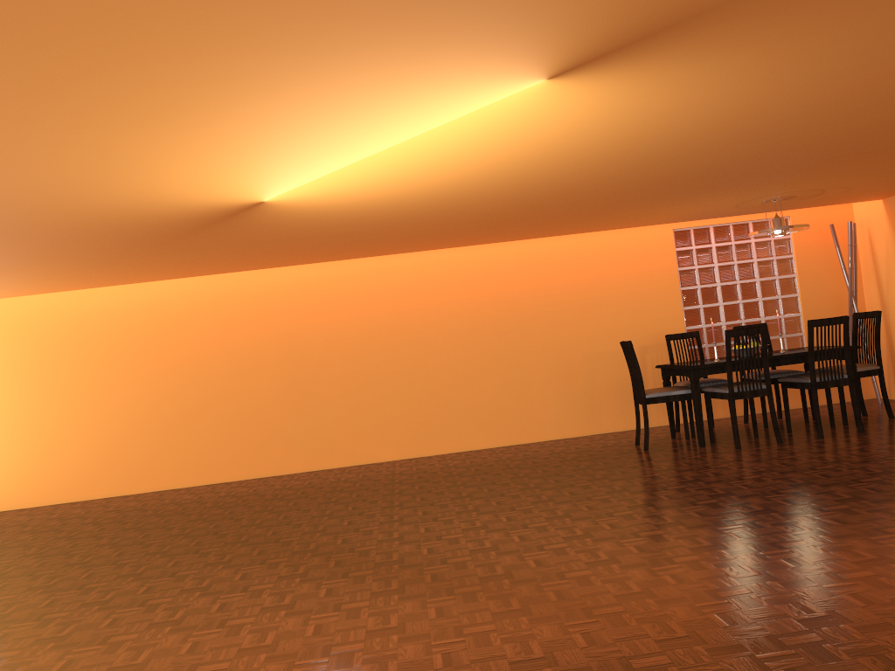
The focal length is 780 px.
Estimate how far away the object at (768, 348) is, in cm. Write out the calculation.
Edges: (725, 351), (772, 348)
True size ≈ 35.7 cm
Size in the image = √((772 - 725)² + (351 - 348)²) = 47 px
Depth = focal length · true size / size in the image = 780 · 35.7 / 47 = 592.5 cm
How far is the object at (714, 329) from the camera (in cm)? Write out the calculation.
Edges: (711, 317), (715, 360)
True size ≈ 31.4 cm
Size in the image = √((715 - 711)² + (360 - 317)²) = 43 px
Depth = focal length · true size / size in the image = 780 · 31.4 / 43 = 569.6 cm
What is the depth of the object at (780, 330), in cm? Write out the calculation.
Edges: (778, 309), (783, 352)
True size ≈ 32.2 cm
Size in the image = √((783 - 778)² + (352 - 309)²) = 43 px
Depth = focal length · true size / size in the image = 780 · 32.2 / 43 = 584.1 cm
